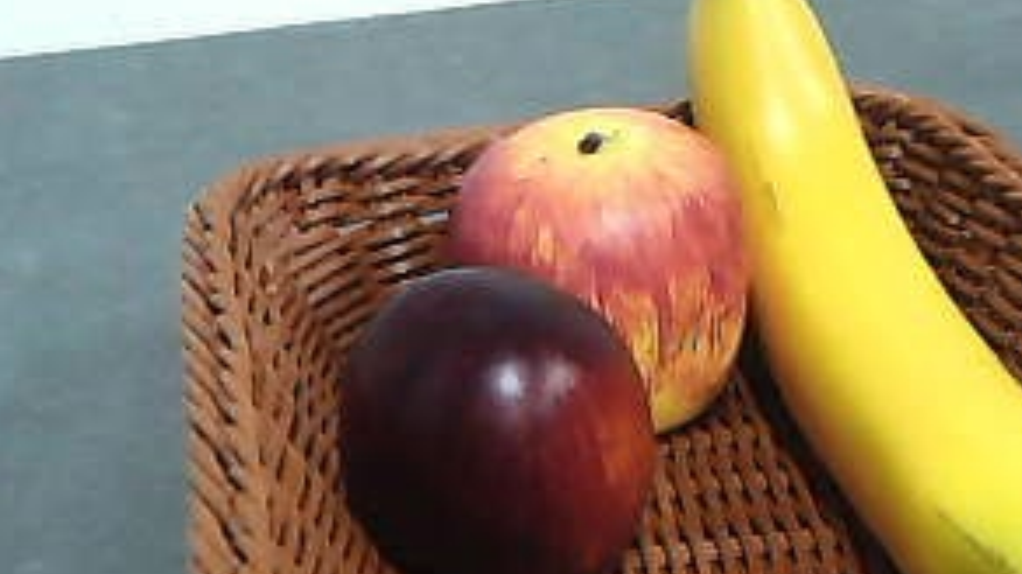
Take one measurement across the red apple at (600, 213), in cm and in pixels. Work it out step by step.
True span ≈ 7.0 cm
Edge pixels: (507, 133), (740, 334)
Span in pixels = sqrt((740 - 507)^2 + (334 - 133)^2) = 308 px
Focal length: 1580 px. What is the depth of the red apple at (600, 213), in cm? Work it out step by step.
Depth = focal length * true span / span in pixels = 1580 * 7.0 / 308 = 35.9 cm
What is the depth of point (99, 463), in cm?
40.2
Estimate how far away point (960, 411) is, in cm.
30.4
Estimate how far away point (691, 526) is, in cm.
34.6
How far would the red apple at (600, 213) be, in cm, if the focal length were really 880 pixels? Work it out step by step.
Depth = focal length * true span / span in pixels = 880 * 7.0 / 308 = 20.0 cm
